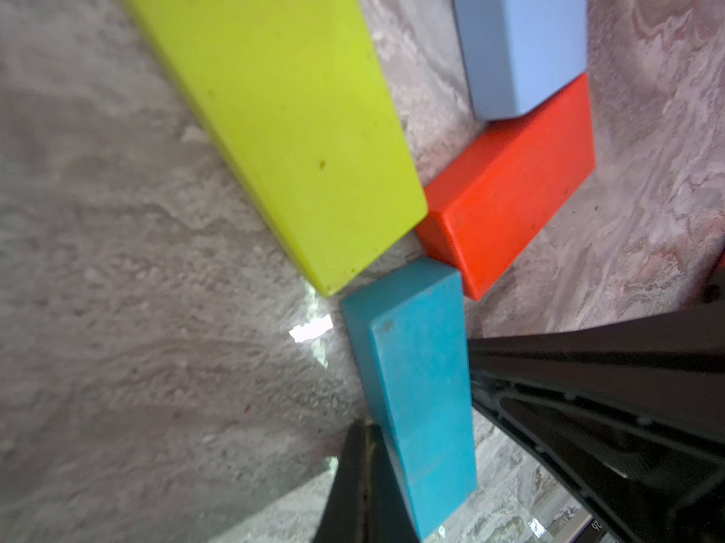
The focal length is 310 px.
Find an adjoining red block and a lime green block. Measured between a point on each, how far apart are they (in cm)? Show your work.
Adjoining red block: pixel (502, 189), depth ≈ 7.8 cm
Lime green block: pixel (273, 66), depth ≈ 4.6 cm
Gap across the image ≈ 5.0 cm
Depth gap = 7.8 − 4.6 = 3.2 cm
Straight-line distance = √(gap across the image² + depth gap²) = √(5.0² + 3.2²) = 5.9 cm
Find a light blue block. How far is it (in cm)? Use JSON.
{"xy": [406, 313], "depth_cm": 7.2}
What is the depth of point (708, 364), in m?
0.079
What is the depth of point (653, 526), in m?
0.085
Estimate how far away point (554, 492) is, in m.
0.211
